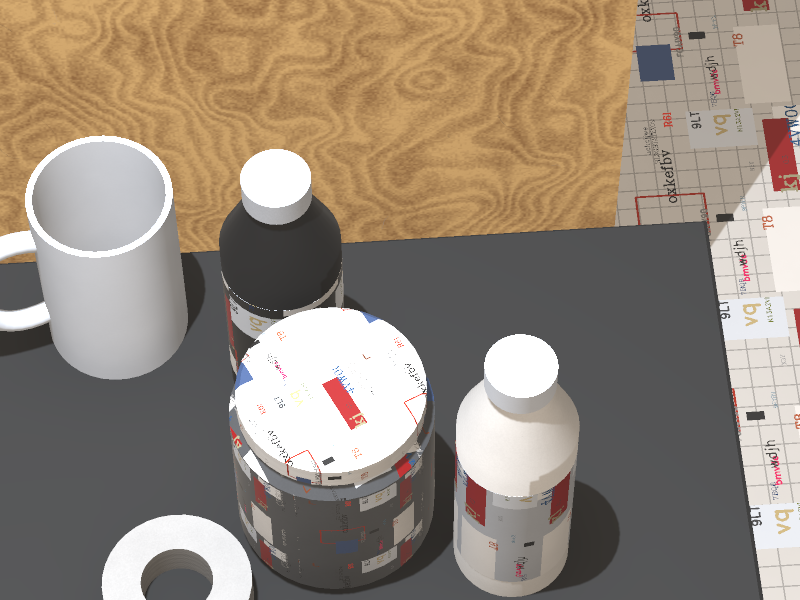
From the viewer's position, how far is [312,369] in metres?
1.248

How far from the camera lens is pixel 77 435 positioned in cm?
135.5

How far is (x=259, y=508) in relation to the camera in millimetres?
1271

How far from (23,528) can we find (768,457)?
0.909 metres

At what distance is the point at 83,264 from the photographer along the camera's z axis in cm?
128.8

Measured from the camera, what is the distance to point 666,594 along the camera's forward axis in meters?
1.311

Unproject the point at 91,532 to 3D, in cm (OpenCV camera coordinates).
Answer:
(-13.9, 10.5, 132.8)

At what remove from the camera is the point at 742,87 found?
2.303 meters

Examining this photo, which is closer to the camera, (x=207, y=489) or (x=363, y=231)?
(x=207, y=489)

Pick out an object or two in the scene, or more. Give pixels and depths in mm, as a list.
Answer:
- bottle [515,471]: 1216 mm

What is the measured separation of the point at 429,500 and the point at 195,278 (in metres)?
0.179

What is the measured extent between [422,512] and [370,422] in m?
0.077

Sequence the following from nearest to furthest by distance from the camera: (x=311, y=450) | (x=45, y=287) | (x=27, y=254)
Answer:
(x=311, y=450)
(x=45, y=287)
(x=27, y=254)

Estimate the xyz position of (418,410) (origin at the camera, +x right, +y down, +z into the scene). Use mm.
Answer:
(8, 47, 1237)

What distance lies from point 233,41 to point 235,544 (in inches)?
19.75

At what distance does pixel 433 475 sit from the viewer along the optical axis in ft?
4.255

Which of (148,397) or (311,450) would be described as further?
(148,397)

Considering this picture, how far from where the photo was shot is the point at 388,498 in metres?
1.250
